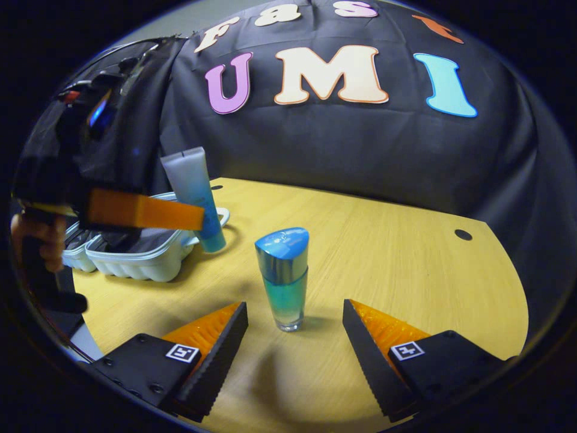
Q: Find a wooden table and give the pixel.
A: (392, 264)
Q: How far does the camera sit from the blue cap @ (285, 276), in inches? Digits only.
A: 5.7
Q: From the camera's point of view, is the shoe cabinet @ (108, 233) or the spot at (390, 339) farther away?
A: Not visible
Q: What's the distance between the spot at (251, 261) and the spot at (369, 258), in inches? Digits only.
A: 8.3
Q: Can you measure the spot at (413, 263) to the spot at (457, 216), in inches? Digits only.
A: 14.1
